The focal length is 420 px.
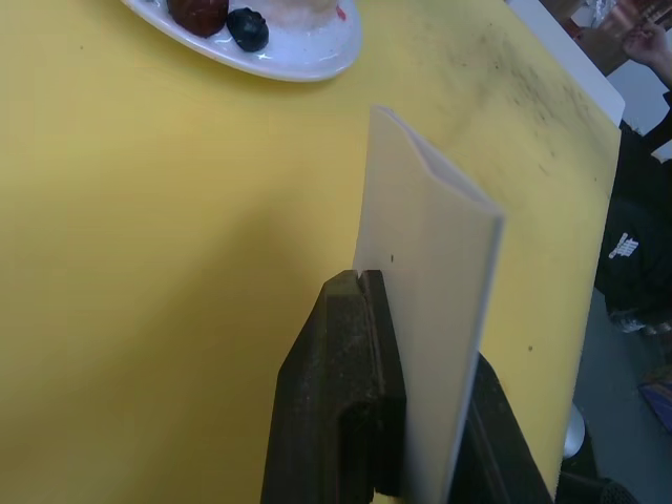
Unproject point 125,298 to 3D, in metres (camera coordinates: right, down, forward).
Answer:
(-0.047, 0.010, 0.093)

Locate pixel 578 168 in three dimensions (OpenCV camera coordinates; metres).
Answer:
(0.174, -0.060, 0.291)

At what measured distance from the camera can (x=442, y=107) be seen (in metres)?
0.22

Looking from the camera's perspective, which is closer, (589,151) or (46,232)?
(46,232)

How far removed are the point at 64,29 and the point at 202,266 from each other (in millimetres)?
79

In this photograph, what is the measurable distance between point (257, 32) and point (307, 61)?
2.5cm

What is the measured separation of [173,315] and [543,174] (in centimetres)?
23.8

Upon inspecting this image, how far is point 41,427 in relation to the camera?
76 millimetres

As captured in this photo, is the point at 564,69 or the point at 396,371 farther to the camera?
the point at 564,69

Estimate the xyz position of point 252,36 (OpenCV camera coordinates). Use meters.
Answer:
(-0.026, -0.069, 0.131)

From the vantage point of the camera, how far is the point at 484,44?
299mm

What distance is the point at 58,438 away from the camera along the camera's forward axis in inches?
3.01

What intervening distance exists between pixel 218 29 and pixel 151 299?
3.40 inches

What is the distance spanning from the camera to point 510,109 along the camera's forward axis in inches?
10.65

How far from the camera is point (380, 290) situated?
0.08 metres

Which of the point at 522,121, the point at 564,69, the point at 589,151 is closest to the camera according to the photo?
the point at 522,121

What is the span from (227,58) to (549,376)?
0.17m

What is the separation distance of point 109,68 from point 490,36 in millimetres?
296

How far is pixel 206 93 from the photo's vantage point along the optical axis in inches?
5.26

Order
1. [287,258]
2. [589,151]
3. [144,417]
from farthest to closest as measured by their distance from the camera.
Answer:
1. [589,151]
2. [287,258]
3. [144,417]

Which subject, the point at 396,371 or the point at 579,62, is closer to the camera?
the point at 396,371

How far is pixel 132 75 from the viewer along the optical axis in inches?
4.77

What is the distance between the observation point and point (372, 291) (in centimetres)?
7.7
